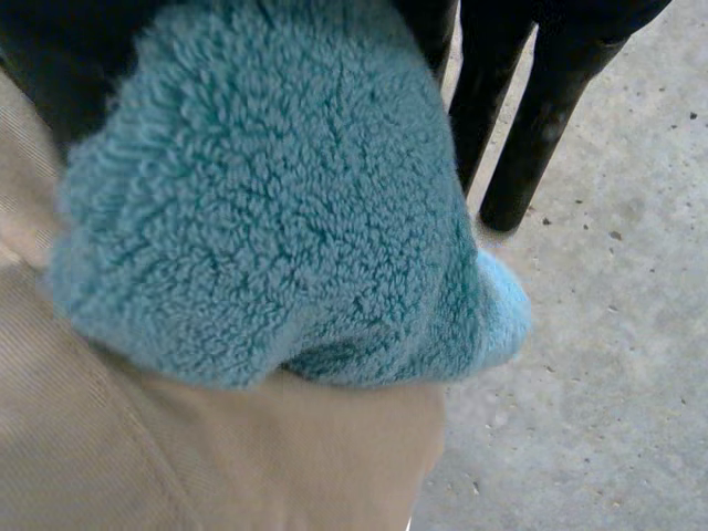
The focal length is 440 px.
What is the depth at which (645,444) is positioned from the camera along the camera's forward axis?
48.4 centimetres

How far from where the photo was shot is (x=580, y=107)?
0.479m

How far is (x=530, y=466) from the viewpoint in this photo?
51.5 centimetres

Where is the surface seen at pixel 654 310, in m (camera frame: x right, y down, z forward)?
(0.334, 0.053, 0.474)

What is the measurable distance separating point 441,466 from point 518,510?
10.1 cm

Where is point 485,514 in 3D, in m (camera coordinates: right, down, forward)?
(0.166, 0.311, 0.531)

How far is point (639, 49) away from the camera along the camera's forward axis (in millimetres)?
463

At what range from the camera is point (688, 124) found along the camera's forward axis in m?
0.456

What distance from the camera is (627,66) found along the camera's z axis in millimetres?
467

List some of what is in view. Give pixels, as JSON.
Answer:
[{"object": "beige garment", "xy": [166, 441]}, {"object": "blue towel", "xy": [277, 198]}]

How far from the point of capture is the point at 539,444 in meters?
0.511

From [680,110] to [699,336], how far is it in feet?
0.799

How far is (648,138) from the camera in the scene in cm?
46.6

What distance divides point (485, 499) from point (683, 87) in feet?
1.692

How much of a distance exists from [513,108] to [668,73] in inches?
6.22
